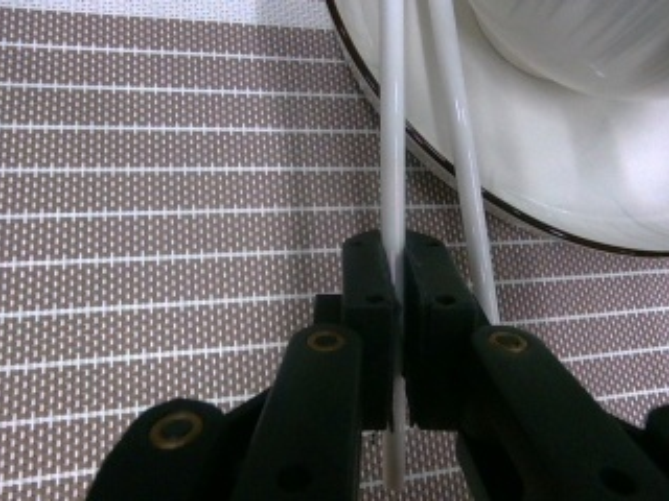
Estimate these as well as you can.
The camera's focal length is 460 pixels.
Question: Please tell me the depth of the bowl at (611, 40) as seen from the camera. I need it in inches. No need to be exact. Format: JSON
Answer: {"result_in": 4}

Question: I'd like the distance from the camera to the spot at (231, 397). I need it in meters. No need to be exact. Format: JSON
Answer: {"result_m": 0.12}

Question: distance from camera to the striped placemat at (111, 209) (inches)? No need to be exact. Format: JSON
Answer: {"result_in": 5}

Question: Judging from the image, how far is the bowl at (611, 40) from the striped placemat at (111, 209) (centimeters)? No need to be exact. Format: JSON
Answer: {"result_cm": 13}

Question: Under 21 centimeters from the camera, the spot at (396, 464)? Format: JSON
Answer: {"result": true}

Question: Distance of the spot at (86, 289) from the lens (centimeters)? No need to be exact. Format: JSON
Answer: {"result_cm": 12}

